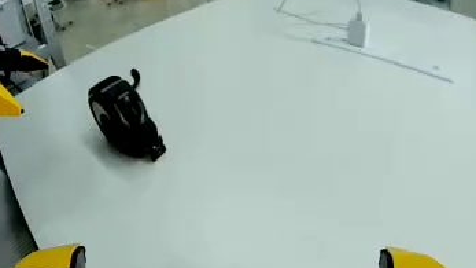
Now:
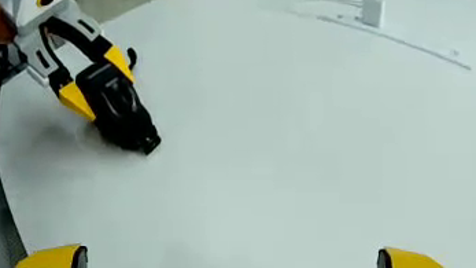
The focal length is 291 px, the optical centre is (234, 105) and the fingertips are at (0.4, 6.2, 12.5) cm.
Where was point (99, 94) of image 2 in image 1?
[112, 105]
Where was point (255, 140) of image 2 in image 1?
[252, 151]
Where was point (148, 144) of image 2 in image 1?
[155, 152]
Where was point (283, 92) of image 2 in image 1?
[276, 108]
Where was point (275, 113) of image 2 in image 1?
[269, 126]
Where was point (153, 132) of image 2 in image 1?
[159, 142]
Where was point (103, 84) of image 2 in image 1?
[115, 97]
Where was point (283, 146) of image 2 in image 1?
[277, 155]
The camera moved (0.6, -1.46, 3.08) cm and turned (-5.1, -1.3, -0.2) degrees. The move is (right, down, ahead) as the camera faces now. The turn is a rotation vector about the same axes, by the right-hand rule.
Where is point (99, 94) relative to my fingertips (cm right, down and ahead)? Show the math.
Match in image 1: (112, 105)
Lens distortion: too large to triangulate
Depth ≈ 26.9 cm
Right of the camera ≈ -13.5 cm
Down from the camera ≈ -1.2 cm
Offset = (right, down, depth) - fingertips = (-13.5, -1.2, 26.9) - (0.4, 6.2, 12.5) = (-13.9, -7.4, 14.4) cm
Is that point where the fingertips would close? no
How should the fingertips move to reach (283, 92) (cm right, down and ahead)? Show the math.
Match in image 1: (276, 108)
Lens distortion: small
Without the rotation = (276, 108) rotated by (5.1, 1.3, 0.2) degrees = (283, 82)
Parallax in y = 82 - 92 = -10 px
Pixels from centre = 82 - 105 = -23 px
Depth = (focal length · move down - pixels from centre · move ahead) / parallax = (291 · (-1.46) - (-23) · 3.08) / (-10) = (-424.86 - (-70.84)) / (-10) = -354.02 / (-10) = 35.4 cm
Right of the camera = (x - centre x) · depth / focal length = (283 - 234) · 35.4 / 291 = 6.0 cm
Down from the camera = (y - centre y) · depth / focal length = (92 - 105) · 35.4 / 291 = -1.6 cm
Offset = (right, down, depth) - fingertips = (6.0, -1.6, 35.4) - (0.4, 6.2, 12.5) = (5.6, -7.8, 22.9) cm
Is that point where the fingertips would close? no
